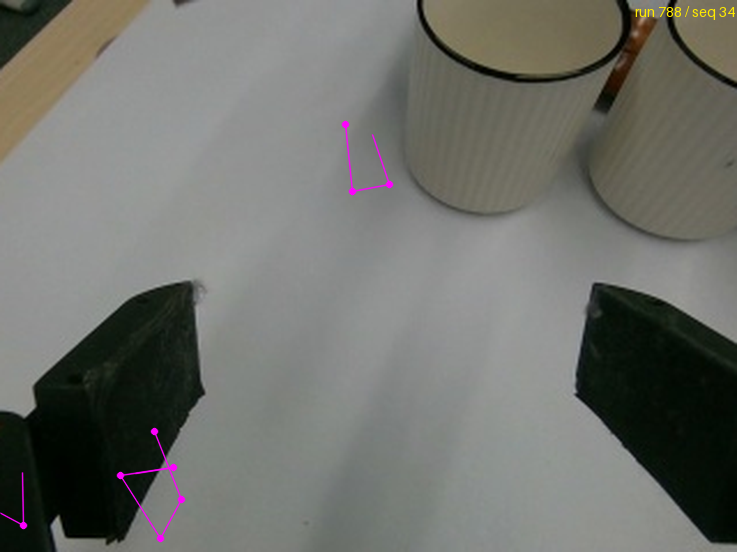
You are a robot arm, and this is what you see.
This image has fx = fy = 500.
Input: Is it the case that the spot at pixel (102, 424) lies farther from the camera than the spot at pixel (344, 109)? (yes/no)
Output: no
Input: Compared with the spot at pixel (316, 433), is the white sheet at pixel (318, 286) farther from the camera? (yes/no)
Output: yes
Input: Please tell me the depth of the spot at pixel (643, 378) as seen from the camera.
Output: 8.5cm
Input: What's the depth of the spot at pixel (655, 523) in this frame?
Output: 20.9cm
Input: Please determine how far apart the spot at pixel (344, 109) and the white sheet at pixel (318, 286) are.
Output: 12.6cm
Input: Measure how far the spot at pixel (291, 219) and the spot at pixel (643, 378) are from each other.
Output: 21.9cm
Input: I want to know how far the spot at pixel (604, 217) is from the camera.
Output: 27.8cm
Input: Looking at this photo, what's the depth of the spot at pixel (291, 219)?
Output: 27.9cm
